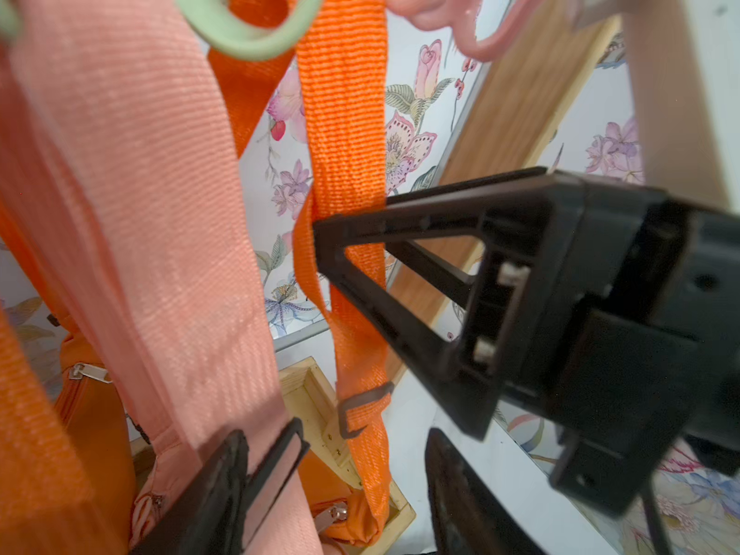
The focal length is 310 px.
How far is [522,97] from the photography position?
17.7cm

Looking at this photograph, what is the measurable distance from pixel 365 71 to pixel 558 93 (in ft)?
0.40

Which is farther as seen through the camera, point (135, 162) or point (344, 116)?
point (344, 116)

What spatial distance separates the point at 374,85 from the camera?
0.10m

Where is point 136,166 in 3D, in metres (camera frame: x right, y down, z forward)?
(-0.048, -0.021, 0.058)

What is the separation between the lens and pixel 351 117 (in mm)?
102

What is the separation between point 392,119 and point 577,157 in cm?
26.6

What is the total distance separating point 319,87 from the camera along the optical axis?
94 mm

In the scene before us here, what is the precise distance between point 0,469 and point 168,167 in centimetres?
7.7

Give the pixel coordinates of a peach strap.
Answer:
(168, 216)

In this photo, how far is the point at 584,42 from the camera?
6.13 inches

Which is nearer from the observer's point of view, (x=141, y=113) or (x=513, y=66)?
(x=141, y=113)

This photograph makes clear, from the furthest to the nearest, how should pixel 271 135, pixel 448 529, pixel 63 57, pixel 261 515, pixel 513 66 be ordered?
pixel 271 135 > pixel 513 66 > pixel 261 515 > pixel 448 529 > pixel 63 57

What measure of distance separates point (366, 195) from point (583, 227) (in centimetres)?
6.6

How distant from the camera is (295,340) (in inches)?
22.75

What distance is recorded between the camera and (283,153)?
1.224ft

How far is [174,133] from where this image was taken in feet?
0.20

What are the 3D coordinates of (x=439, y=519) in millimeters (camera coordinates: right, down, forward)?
(18, 61, 87)
